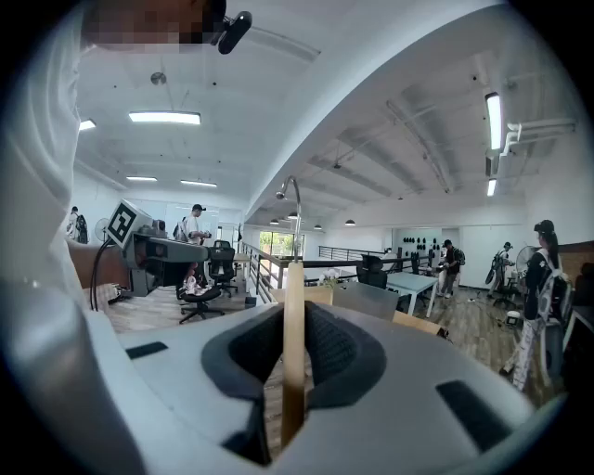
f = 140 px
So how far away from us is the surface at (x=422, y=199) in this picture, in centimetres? 442.4 cm
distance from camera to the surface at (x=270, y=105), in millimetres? 2018 mm
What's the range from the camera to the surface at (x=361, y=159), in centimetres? 352.9 cm
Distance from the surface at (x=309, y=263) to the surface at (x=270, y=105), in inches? 112.1 in
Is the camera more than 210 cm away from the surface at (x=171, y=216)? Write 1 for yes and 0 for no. 1
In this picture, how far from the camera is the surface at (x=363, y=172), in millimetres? 4241 mm
